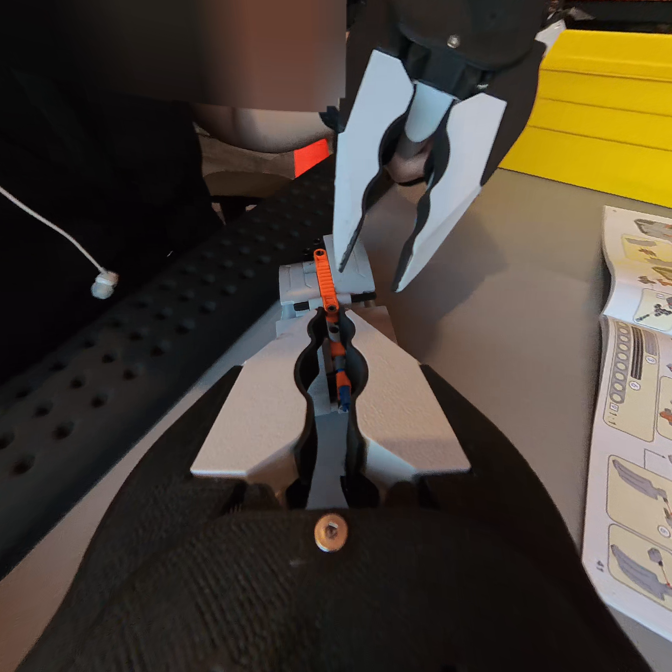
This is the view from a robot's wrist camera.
How far are the small grey toy model seen at column 298, row 283 and the yellow bin seen at column 600, row 101 from each other?
Just about 14.4 inches.

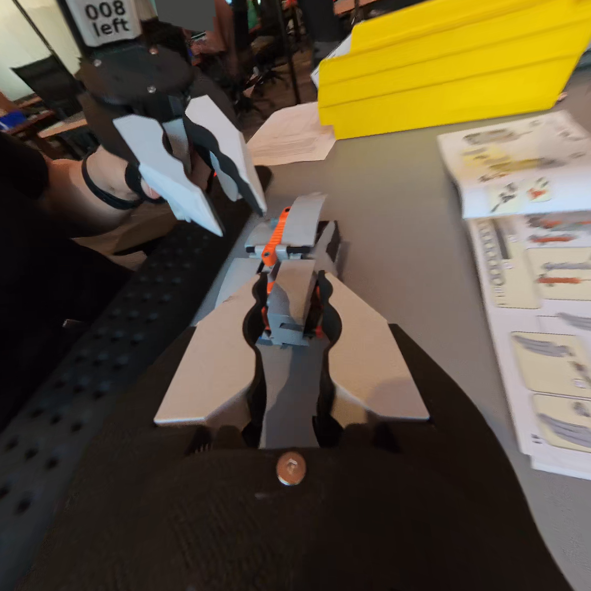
How far are point column 465, row 338 and the yellow bin seen at column 448, row 80 from each other?
Just about 13.0 inches.

